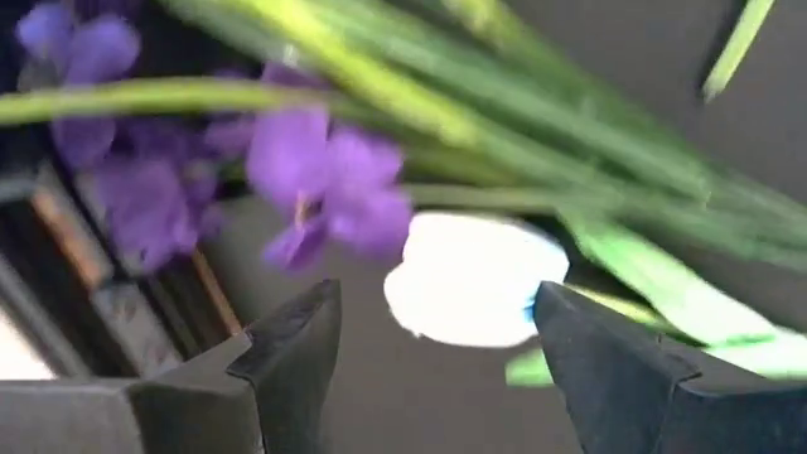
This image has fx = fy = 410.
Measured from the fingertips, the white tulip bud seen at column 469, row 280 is 0.016 metres away.
